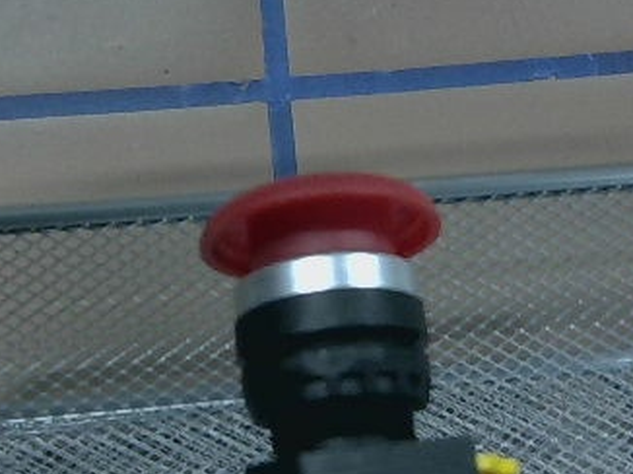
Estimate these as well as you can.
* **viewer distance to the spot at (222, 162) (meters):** 0.367
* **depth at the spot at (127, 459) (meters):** 0.346
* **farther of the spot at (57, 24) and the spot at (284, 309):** spot at (57, 24)
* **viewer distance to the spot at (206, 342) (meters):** 0.362
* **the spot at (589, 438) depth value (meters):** 0.368
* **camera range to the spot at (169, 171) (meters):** 0.365
